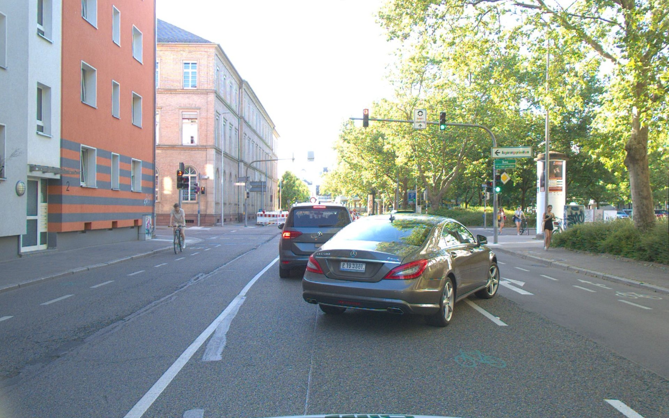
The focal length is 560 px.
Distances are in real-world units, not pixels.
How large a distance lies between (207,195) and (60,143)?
26396 mm

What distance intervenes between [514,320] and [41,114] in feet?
50.3

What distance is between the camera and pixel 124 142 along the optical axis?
915 inches

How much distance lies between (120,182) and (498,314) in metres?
18.4

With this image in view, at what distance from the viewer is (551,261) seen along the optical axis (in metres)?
17.5

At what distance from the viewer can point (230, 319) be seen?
794 centimetres

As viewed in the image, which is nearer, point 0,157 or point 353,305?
point 353,305

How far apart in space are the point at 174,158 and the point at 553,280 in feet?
119

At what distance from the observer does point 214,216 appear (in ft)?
144

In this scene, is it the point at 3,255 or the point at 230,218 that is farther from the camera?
the point at 230,218

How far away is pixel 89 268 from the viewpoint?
1447 cm

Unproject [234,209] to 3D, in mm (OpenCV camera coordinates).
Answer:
(-10089, 364, 53868)

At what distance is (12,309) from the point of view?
883 centimetres

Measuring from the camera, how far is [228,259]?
17322mm

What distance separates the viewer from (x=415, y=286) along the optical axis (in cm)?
665

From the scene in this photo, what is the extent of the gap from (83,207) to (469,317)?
15536 mm

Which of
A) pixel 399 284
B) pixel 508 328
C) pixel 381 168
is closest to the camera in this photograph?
pixel 399 284

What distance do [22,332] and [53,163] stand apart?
11446 mm

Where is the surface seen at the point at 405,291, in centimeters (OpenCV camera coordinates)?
(75, 94, 650)

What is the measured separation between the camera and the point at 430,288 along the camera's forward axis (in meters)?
6.77

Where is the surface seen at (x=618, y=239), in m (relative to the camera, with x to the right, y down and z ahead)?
(8.58, 0.98, 17.30)

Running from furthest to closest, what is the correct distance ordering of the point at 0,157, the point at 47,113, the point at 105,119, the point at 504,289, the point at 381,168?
the point at 381,168, the point at 105,119, the point at 47,113, the point at 0,157, the point at 504,289
